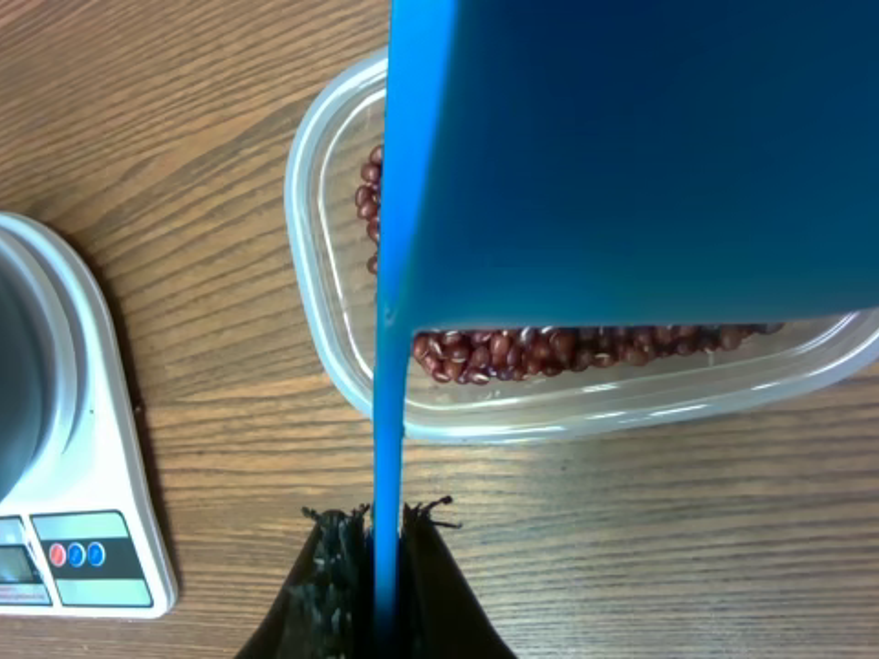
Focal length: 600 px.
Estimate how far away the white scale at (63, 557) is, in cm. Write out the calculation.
Actual span ≈ 20.8 cm
Edge pixels: (47, 230), (64, 615)
Span in the image = √((64 − 47)² + (615 − 230)²) = 385 px
Distance from the camera = focal length × actual span / span in the image = 600 × 20.8 / 385 = 32.4 cm
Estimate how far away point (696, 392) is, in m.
0.15
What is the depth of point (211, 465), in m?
0.29
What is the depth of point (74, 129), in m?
0.30
